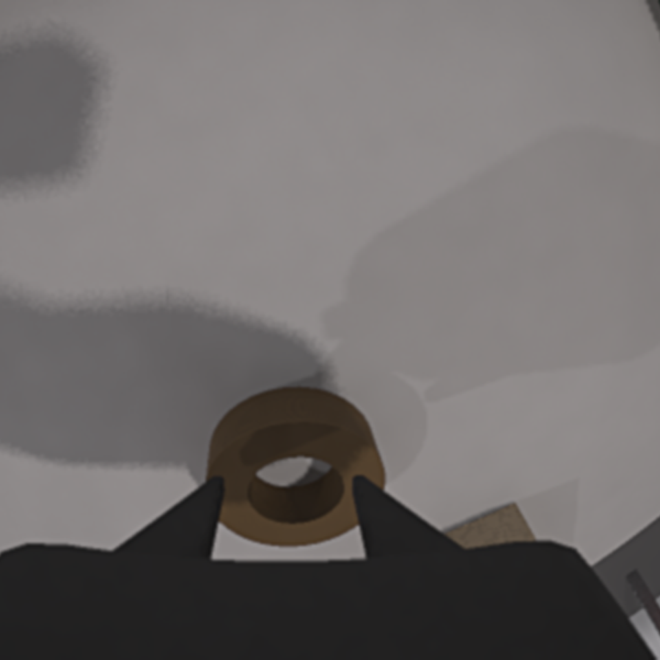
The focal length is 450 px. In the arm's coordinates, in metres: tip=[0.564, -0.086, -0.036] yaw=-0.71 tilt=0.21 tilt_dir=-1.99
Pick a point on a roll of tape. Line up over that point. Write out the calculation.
Roll of tape: pixel (292, 435)
Where the gripper would land: (283, 426)
Gap right in the picture ≈ 0.002 m
Gap up in the picture ≈ 0.012 m
Picture right, in the arm's axes = (cos(yaw), sin(yaw)) = (cos(-0.71), sin(-0.71)) = (0.758, -0.652)
Picture up, in the arm's axes = (-sin(yaw), cos(yaw)) = (0.652, 0.758)
Move = gap right × picture right + gap up × picture up = 0.002 × (0.758, -0.652) + 0.012 × (0.652, 0.758) = (0.009, 0.008) m
Goal = tip + move = (0.564, -0.086) + (0.009, 0.008) = (0.573, -0.078) m
Length of the move = √(0.009² + 0.008²) = 0.012 m
Already lined up (within 0.02 m)? 0.012 < 0.02, so yes
